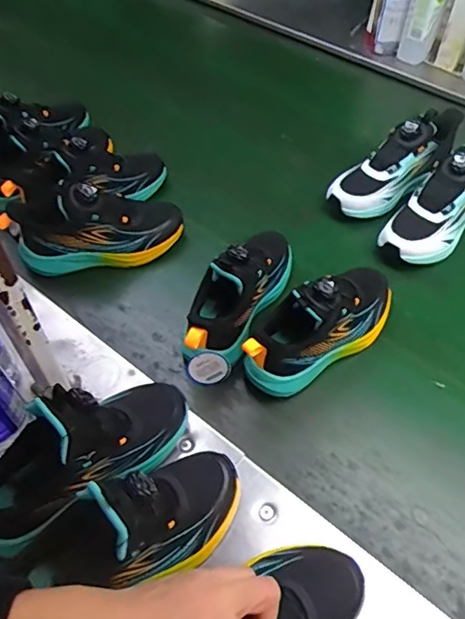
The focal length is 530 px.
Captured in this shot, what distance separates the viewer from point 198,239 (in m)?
0.737

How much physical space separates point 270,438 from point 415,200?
376 millimetres

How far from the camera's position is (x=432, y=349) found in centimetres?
65.8

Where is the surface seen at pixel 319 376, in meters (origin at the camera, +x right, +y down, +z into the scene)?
(0.103, 0.079, 0.627)

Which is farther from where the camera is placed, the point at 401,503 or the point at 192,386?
the point at 192,386

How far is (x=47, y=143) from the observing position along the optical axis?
0.747 meters

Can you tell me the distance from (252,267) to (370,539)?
1.013 ft

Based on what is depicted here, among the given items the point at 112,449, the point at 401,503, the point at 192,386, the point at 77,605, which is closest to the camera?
the point at 77,605

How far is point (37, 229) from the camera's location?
69.2 cm

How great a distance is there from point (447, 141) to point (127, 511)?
659 millimetres

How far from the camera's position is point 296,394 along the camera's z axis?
2.026 ft

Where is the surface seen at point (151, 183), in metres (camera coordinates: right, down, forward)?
(-0.120, -0.186, 0.786)

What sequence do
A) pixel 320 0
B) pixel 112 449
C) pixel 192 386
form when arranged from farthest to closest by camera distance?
1. pixel 320 0
2. pixel 192 386
3. pixel 112 449

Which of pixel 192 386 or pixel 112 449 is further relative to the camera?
pixel 192 386

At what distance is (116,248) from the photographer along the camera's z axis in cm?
71.1

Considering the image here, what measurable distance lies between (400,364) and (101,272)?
0.413 metres

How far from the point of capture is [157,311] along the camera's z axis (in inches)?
26.98

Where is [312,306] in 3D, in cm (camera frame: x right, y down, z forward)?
(8.4, -0.3, 56.3)

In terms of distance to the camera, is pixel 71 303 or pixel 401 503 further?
pixel 71 303

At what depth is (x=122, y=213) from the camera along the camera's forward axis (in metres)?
0.695

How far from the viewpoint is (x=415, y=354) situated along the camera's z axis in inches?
25.63

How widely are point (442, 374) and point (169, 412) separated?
33.2 centimetres

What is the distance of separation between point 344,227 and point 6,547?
1.903 feet
